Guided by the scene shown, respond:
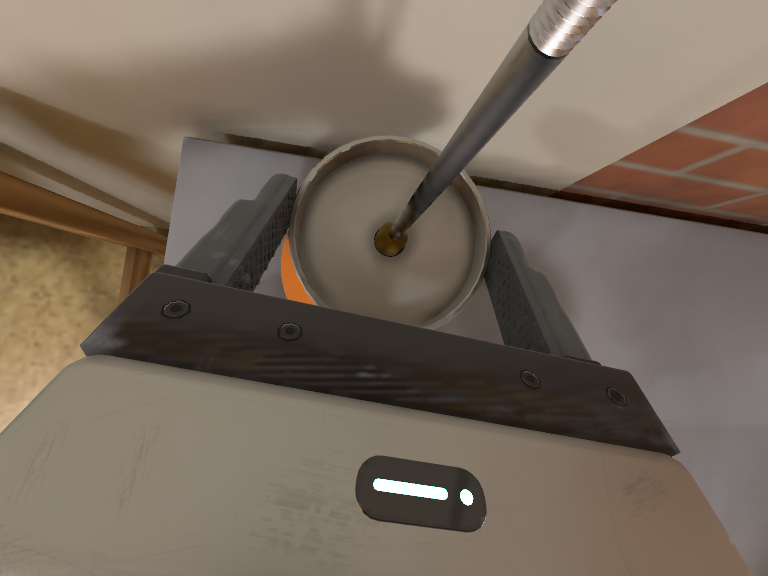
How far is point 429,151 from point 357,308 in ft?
0.27

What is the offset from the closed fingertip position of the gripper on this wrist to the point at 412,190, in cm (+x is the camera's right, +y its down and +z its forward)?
(0.9, -1.8, 0.9)

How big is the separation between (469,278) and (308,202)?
88mm

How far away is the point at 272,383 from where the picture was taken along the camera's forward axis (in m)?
0.05

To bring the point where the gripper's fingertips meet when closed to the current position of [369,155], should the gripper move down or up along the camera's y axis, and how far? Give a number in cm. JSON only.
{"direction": "up", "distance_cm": 3.5}

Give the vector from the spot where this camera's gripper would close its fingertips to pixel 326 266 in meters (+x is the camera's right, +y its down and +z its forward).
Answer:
(-0.033, 0.021, 0.001)

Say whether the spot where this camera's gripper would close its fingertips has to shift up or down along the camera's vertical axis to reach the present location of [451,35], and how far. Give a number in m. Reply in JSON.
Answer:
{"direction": "up", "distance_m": 0.132}

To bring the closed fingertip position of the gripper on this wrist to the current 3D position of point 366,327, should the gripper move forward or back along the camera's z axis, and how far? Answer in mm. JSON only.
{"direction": "back", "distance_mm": 84}

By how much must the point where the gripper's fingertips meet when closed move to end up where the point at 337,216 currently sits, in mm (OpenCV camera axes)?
(-28, -4, 3)

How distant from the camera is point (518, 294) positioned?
0.12 metres

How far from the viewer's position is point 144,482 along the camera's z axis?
0.04 m

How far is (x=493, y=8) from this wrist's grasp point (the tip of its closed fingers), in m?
0.15

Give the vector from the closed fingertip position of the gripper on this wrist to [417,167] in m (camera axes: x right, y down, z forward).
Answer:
(0.012, -0.030, 0.010)

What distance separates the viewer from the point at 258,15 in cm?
20.3

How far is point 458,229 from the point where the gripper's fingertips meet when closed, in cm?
3.5

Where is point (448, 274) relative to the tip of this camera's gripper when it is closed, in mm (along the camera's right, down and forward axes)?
(27, 24, 10)

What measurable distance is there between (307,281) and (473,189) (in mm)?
89

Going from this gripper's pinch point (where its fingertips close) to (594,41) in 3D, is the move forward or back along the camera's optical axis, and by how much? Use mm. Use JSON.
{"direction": "forward", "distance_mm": 46}

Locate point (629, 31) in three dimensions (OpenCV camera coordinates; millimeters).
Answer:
(146, -153, 187)

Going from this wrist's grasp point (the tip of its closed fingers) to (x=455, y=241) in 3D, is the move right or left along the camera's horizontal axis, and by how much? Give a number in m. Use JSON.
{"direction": "right", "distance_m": 0.031}
